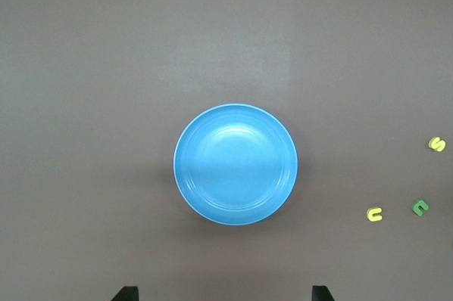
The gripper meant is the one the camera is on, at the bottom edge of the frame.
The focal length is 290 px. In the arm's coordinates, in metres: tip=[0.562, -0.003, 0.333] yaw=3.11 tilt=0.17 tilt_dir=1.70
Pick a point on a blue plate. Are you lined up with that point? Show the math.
Blue plate: at (236, 161)
Spot straight below the gripper: (232, 168)
Error right in the image ~ 0.008 m
Error up in the image ~ 0.012 m
Image right, in the arm's axes = (cos(yaw), sin(yaw)) = (cos(3.11), sin(3.11)) = (-1.000, 0.032)
Image up, in the arm's axes = (-sin(yaw), cos(yaw)) = (-0.032, -1.000)
Move = error right * image right + error up * image up = 0.008 * (-1.000, 0.032) + 0.012 * (-0.032, -1.000) = (-0.008, -0.012) m
Goal = tip + move = (0.562, -0.003) + (-0.008, -0.012) = (0.554, -0.015) m
Distance to move = sqrt((-0.008)**2 + (-0.012)**2) = 0.014 m
Lined up (within 0.02 m)? 0.014 < 0.02, so yes
